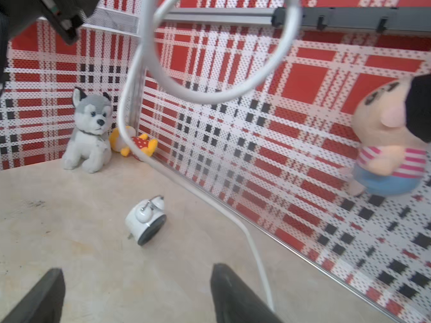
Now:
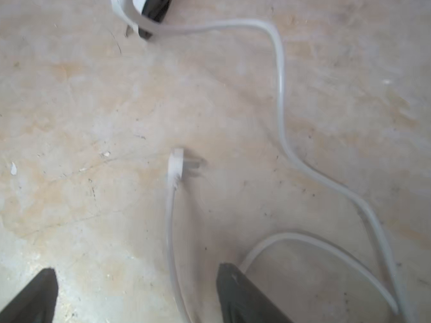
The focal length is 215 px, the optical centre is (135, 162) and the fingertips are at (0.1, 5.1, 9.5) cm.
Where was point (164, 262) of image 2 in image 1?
out of view
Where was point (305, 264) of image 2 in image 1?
out of view
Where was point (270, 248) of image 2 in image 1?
out of view
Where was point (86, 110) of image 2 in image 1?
[87, 285]
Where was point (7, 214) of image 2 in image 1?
out of view
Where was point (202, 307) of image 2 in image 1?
out of view
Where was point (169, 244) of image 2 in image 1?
out of view
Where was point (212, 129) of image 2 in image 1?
out of view
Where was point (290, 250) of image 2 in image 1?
out of view
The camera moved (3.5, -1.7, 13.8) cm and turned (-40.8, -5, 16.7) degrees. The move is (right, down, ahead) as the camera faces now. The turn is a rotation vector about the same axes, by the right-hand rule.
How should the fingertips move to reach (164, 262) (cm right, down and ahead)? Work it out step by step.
In image 1: out of view, so can't triangulate
Depth ≈ 21.4 cm
Right of the camera ≈ 2.9 cm
Down from the camera ≈ 9.3 cm
Offset = (right, down, depth) - fingertips = (2.9, 9.3, 21.4) - (0.1, 5.1, 9.5) = (2.8, 4.2, 11.9) cm
Between the fingers? no
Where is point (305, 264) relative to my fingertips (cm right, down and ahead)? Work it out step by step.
In image 1: out of view, so can't triangulate
Depth ≈ 20.0 cm
Right of the camera ≈ 15.8 cm
Down from the camera ≈ 8.9 cm
Offset = (right, down, depth) - fingertips = (15.8, 8.9, 20.0) - (0.1, 5.1, 9.5) = (15.7, 3.8, 10.5) cm
Between the fingers? no
